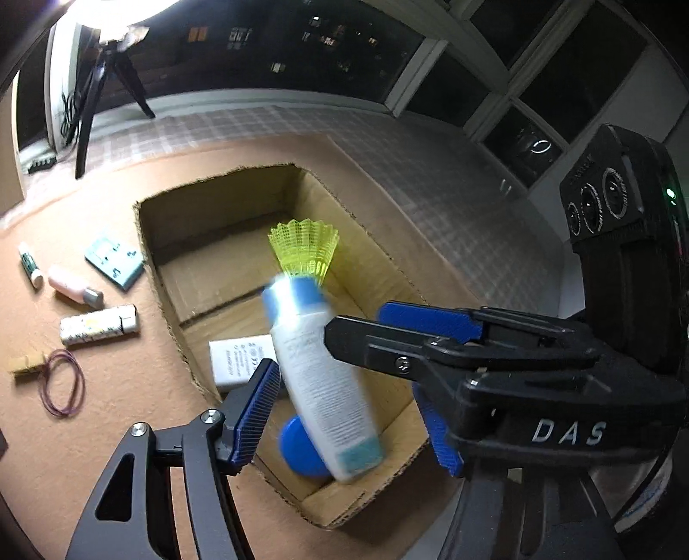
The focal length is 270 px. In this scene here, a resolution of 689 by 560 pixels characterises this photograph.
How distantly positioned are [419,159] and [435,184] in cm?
9.8

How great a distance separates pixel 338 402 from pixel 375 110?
0.808 meters

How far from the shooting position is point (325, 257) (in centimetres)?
22.0

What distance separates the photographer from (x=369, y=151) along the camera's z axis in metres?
0.470

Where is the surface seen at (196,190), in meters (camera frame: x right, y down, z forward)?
(-0.124, -0.086, 0.183)

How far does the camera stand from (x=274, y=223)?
0.871 ft

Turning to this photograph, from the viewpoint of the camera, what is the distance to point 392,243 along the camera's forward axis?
33.7 cm

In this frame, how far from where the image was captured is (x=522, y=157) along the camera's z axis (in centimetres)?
102.4

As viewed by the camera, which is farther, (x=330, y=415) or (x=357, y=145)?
(x=357, y=145)

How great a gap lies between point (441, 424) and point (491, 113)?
150.8 cm

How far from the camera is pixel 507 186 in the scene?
89.5 cm

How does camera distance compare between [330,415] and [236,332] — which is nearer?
[330,415]

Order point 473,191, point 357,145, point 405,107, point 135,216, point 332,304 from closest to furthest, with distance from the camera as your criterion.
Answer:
point 135,216
point 332,304
point 357,145
point 473,191
point 405,107

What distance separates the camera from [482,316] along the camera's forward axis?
130mm

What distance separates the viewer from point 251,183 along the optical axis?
0.221m

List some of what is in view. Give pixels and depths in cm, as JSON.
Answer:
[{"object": "white bottle", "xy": [321, 379], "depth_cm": 16.2}, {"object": "cardboard box", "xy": [241, 189], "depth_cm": 21.9}]

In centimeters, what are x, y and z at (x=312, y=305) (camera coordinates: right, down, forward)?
(-2.4, 0.8, 19.3)

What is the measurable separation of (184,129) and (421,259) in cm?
42.4
